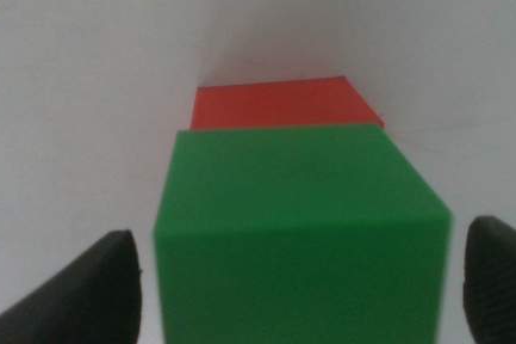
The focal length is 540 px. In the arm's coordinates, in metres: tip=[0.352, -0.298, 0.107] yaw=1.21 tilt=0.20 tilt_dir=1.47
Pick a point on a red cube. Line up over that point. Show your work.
Red cube: pixel (281, 103)
Where the gripper would land: (266, 166)
Offset right in the picture ≈ 0.003 m
Offset up in the picture ≈ 0.027 m
Picture right, in the arm's axes = (cos(yaw), sin(yaw)) = (cos(1.21), sin(1.21)) = (0.353, 0.936)
Picture up, in the arm's axes = (-sin(yaw), cos(yaw)) = (-0.936, 0.353)
Move = offset right × picture right + offset up × picture up = 0.003 × (0.353, 0.936) + 0.027 × (-0.936, 0.353) = (-0.024, 0.012) m
New position = tip + move = (0.352, -0.298) + (-0.024, 0.012) = (0.328, -0.286) m
Length of the move = √((-0.024)² + 0.012²) = 0.027 m
Lined up before moving (within 0.02 m)? 0.027 ≥ 0.02, so no
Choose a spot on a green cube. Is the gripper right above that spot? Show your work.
Green cube: pixel (300, 231)
Where the gripper would land: (266, 166)
Offset right in the picture ≈ -0.007 m (measured in the arm's xy plane; from this camera angle, the point appears right of the landing spot)
Offset up in the picture ≈ 0.027 m (measured in the arm's xy plane; from this camera angle, the point appears below the landing spot)
Picture right, in the arm's axes = (cos(yaw), sin(yaw)) = (cos(1.21), sin(1.21)) = (0.353, 0.936)
Picture up, in the arm's axes = (-sin(yaw), cos(yaw)) = (-0.936, 0.353)
Move = offset right × picture right + offset up × picture up = -0.007 × (0.353, 0.936) + 0.027 × (-0.936, 0.353) = (-0.028, 0.003) m
New position = tip + move = (0.352, -0.298) + (-0.028, 0.003) = (0.324, -0.295) m
Length of the move = √((-0.028)² + 0.003²) = 0.028 m
Lined up (within 0.02 m)? 0.028 ≥ 0.02, so no
